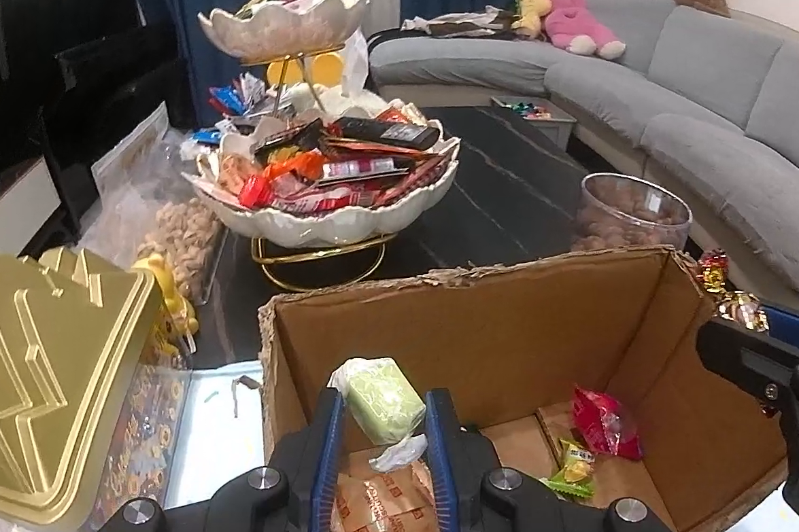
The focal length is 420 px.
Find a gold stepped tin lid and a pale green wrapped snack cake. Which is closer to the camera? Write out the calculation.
Gold stepped tin lid: pixel (41, 377), depth ≈ 17.0 cm
Pale green wrapped snack cake: pixel (385, 397), depth ≈ 11.7 cm
Compare the depths: 11.7 < 17.0
Closer to the camera: pale green wrapped snack cake
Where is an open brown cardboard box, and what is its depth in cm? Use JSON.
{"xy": [666, 321], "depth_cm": 21.8}
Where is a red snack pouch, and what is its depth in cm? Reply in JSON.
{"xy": [605, 421], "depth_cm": 22.7}
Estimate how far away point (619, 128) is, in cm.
112.2
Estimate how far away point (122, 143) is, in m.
0.342
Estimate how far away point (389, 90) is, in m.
1.634
